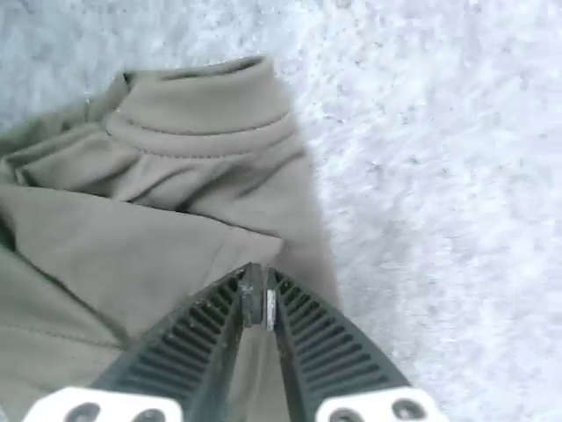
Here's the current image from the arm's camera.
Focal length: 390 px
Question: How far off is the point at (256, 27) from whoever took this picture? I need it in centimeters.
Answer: 15 cm.

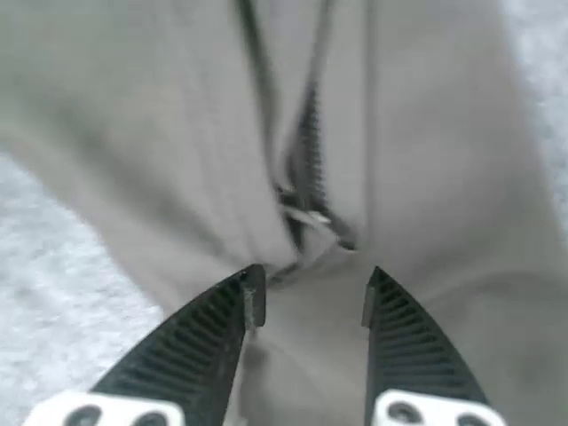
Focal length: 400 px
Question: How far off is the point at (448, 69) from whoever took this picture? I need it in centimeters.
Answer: 11 cm.

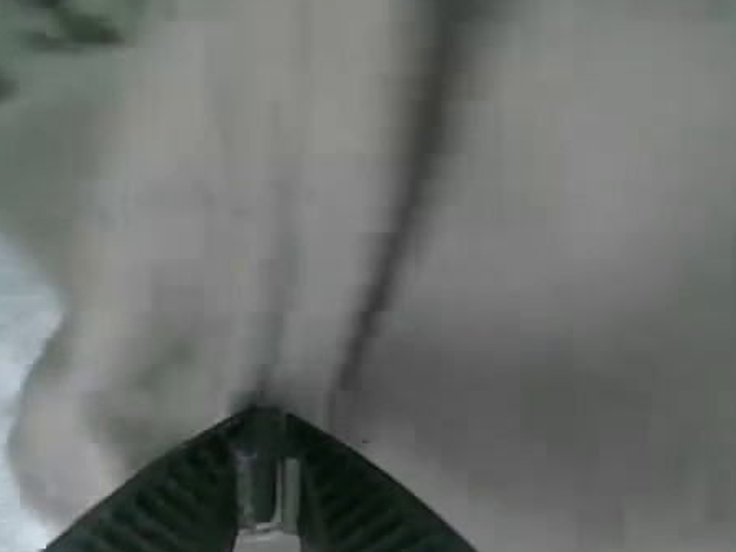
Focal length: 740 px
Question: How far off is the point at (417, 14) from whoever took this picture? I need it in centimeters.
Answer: 12 cm.

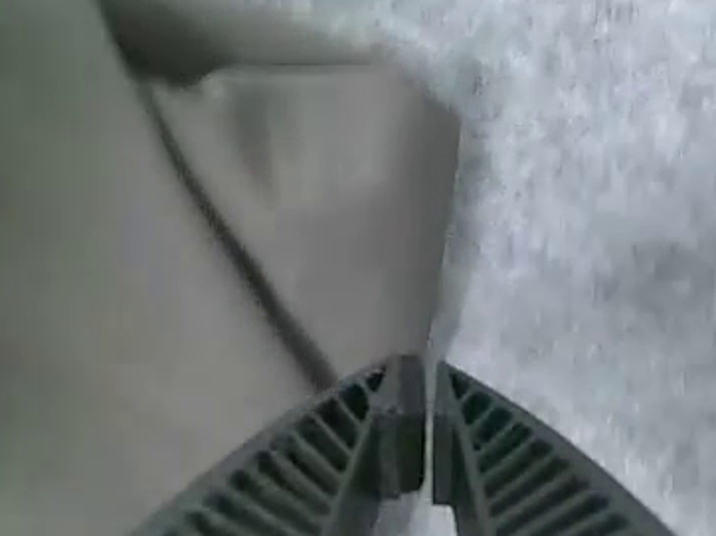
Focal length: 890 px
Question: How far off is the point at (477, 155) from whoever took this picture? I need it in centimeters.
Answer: 21 cm.

